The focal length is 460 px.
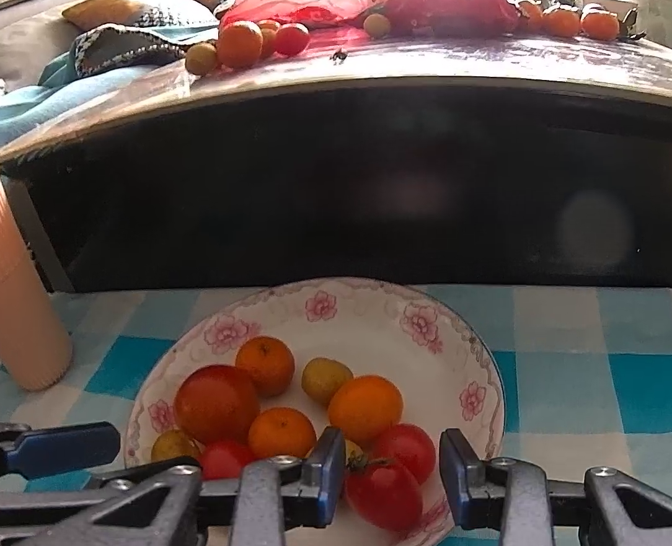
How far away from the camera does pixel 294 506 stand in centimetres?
9.1

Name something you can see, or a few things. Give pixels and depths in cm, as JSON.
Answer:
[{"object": "floral plate", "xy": [437, 360], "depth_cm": 23.4}, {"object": "oval red tomato", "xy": [384, 493], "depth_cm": 15.4}]

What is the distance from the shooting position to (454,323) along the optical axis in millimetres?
231

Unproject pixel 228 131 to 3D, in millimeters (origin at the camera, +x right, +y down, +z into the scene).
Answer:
(-64, -84, 262)

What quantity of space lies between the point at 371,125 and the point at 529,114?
0.276ft

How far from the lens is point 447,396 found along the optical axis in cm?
21.6

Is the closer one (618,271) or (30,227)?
(618,271)

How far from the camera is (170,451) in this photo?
0.189 meters

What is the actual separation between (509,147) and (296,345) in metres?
0.165

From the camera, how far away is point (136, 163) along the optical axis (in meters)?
0.290

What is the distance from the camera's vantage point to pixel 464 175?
0.251m

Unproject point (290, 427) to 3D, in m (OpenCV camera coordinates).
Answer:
(-0.021, 0.067, 0.196)

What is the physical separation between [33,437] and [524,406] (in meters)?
0.226

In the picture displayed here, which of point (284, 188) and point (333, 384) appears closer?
point (333, 384)

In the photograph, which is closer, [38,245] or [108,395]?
[108,395]

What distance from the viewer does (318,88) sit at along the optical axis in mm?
232

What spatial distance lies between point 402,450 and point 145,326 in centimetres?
23.1

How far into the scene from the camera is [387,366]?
24.5 centimetres
